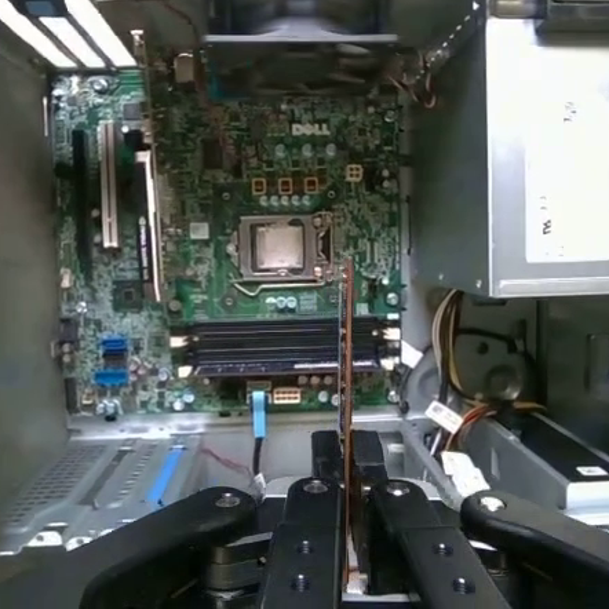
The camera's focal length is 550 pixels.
The distance from the camera to the processor socket is 387 mm.
The distance from the camera to the green motherboard is 383 mm.
Measured along its longest side, the processor socket is about 66 mm.
